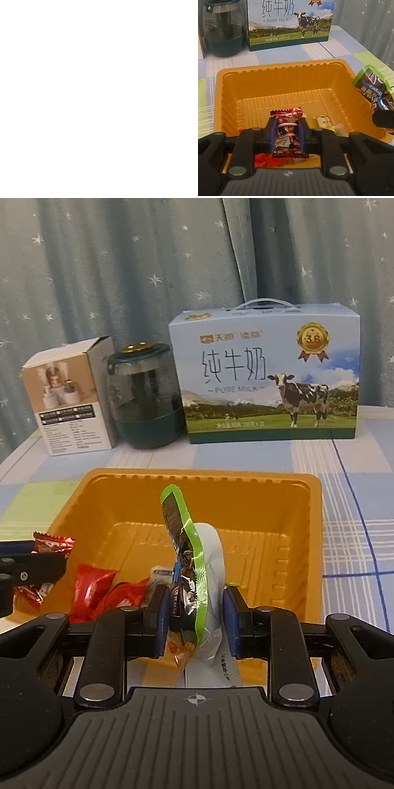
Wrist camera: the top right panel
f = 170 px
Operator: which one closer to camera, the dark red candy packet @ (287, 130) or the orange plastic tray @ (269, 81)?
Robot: the dark red candy packet
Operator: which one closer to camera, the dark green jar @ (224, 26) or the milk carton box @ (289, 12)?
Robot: the dark green jar
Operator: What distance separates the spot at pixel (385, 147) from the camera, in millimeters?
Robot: about 79 millimeters
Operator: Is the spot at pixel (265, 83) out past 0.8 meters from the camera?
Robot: no
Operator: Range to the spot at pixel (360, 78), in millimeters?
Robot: about 184 millimeters
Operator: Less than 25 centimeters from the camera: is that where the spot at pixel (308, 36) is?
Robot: no
